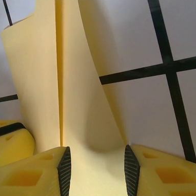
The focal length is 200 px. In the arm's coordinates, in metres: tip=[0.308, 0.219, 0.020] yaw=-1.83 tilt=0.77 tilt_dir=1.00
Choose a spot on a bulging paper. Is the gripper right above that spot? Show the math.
Bulging paper: at (79, 89)
Spot straight below the gripper: (109, 148)
Gap right in the image ~ -0.019 m
Gap up in the image ~ 0.027 m
Image right, in the arm's axes = (cos(yaw), sin(yaw)) = (cos(-1.83), sin(-1.83)) = (-0.256, -0.967)
Image up, in the arm's axes = (-sin(yaw), cos(yaw)) = (0.967, -0.256)
Move = gap right * image right + gap up * image up = -0.019 * (-0.256, -0.967) + 0.027 * (0.967, -0.256) = (0.031, 0.011) m
New position = tip + move = (0.308, 0.219) + (0.031, 0.011) = (0.339, 0.230) m
Length of the move = sqrt(0.031**2 + 0.011**2) = 0.033 m
Lined up (within 0.02 m)? 0.033 >= 0.02, so no
